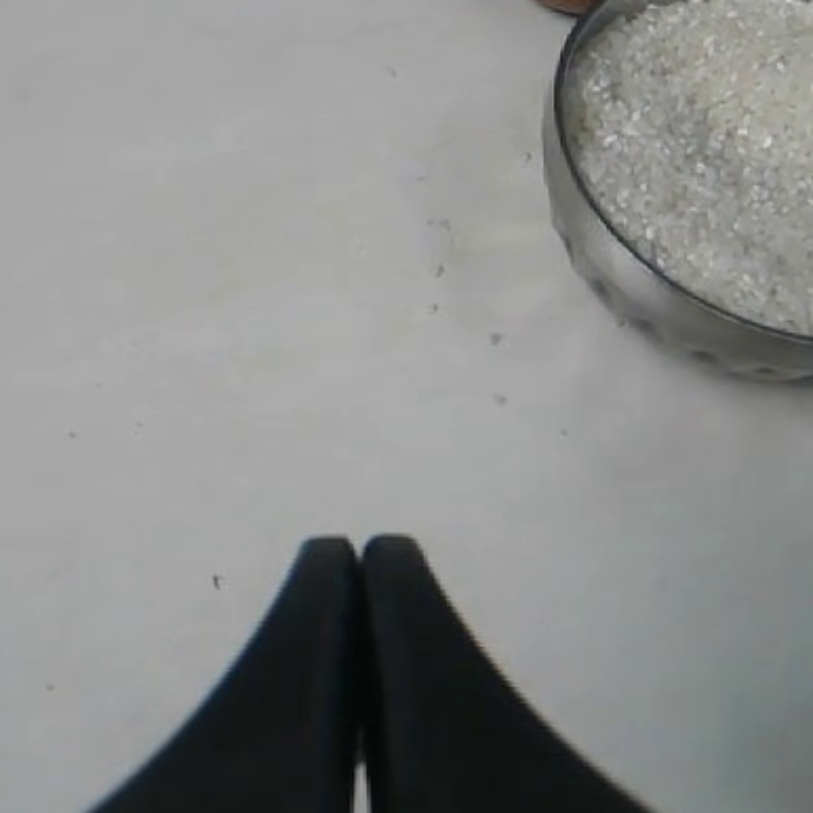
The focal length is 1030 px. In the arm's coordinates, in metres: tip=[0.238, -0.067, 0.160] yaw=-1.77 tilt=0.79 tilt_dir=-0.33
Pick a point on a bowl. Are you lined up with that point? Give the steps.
Bowl: at (721, 340)
Going straight down, the gripper lands at: (267, 727)
Offset right in the picture: about 0.114 m
Offset up in the picture: about 0.094 m
Picture right, in the arm's axes = (cos(yaw), sin(yaw)) = (cos(-1.77), sin(-1.77)) = (-0.198, -0.980)
Picture up, in the arm's axes = (-sin(yaw), cos(yaw)) = (0.980, -0.198)
Move = offset right * picture right + offset up * picture up = 0.114 * (-0.198, -0.980) + 0.094 * (0.980, -0.198) = (0.070, -0.130) m
Target = tip + move = (0.238, -0.067) + (0.070, -0.130) = (0.308, -0.197) m
Distance to move = sqrt(0.070^2 + (-0.130)^2) = 0.148 m
Lined up (within 0.02 m)? 0.148 >= 0.02, so no
